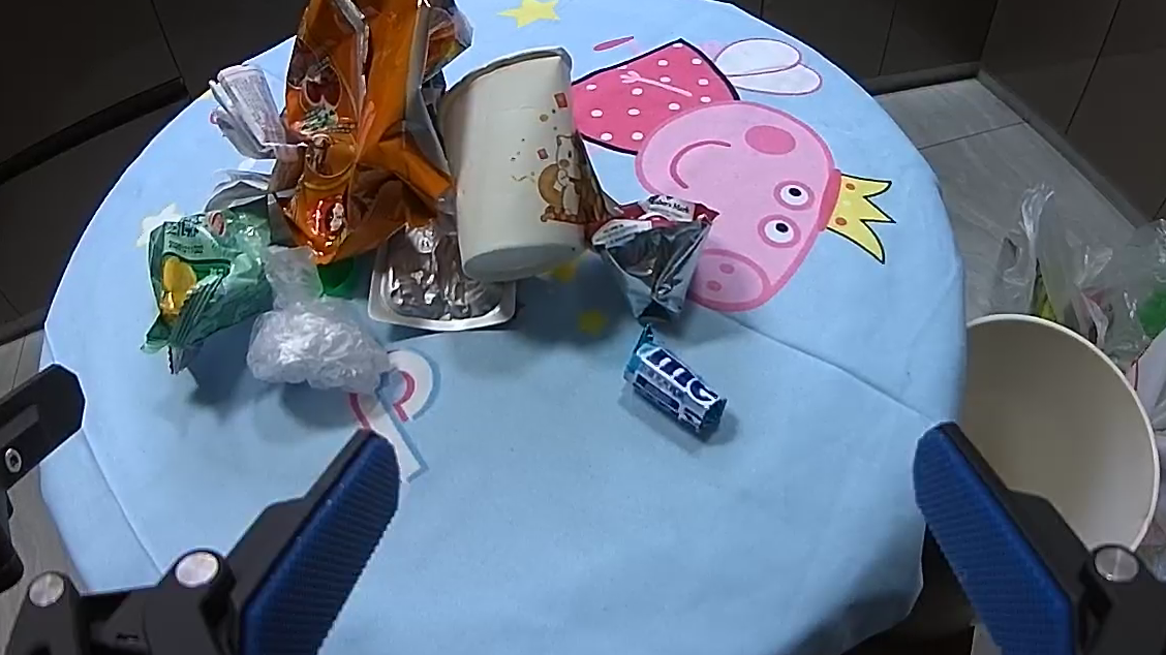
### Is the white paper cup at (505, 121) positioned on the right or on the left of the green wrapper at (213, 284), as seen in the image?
right

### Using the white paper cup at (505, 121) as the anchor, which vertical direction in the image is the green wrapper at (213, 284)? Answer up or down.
down

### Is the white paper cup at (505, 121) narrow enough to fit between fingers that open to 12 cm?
yes

